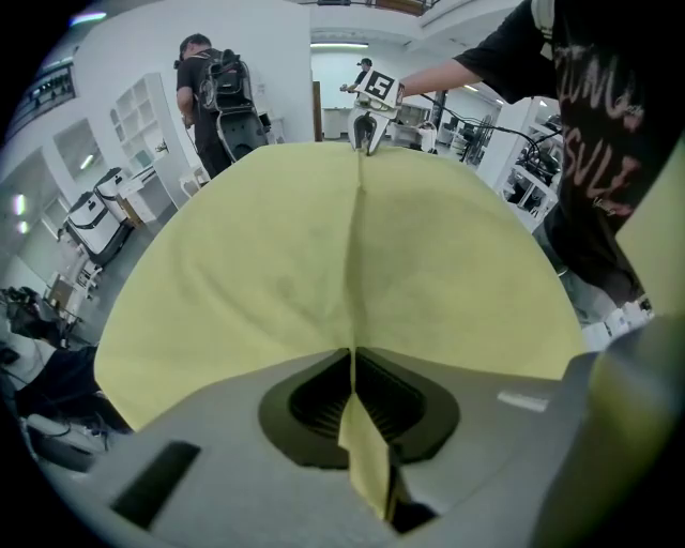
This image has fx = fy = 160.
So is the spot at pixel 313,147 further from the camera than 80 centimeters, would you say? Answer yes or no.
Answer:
no
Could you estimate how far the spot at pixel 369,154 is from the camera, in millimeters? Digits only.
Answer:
352
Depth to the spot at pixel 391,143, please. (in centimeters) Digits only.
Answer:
345.6
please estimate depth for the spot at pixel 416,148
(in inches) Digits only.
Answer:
131.8
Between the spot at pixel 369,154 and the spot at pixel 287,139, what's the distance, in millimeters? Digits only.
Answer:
2006
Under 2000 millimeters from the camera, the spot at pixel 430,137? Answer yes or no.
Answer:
no
